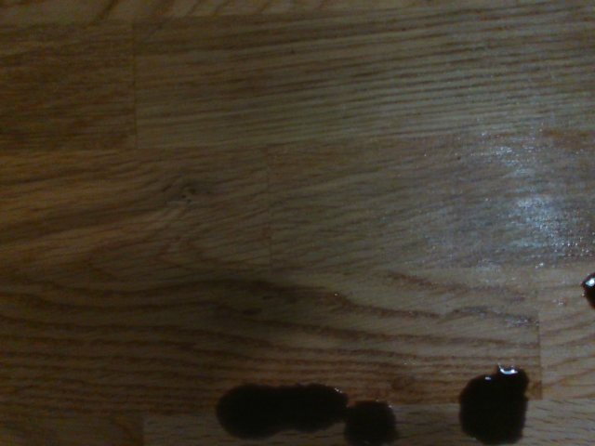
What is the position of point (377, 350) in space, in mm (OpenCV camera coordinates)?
(31, 52, 219)

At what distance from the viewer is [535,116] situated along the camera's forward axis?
221 mm

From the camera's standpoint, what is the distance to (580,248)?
218mm

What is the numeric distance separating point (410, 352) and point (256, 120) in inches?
4.31

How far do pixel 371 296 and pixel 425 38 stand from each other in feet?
0.343

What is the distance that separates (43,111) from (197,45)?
2.65 inches

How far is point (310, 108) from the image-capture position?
8.87 inches

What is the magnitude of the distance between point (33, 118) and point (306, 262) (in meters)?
0.124

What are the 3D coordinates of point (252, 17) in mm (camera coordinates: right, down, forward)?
(-19, -81, 228)

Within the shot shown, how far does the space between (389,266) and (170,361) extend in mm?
94

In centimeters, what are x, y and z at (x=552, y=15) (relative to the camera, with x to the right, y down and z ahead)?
(10.0, -8.0, 22.3)

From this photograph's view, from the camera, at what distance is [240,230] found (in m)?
0.224

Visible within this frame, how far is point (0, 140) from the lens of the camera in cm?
22.8

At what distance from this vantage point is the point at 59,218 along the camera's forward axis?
227 mm

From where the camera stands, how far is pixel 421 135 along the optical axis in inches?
8.78

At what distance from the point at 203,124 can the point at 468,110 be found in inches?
4.13

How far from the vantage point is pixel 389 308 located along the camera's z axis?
220 millimetres

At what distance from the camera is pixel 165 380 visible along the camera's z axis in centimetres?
22.2
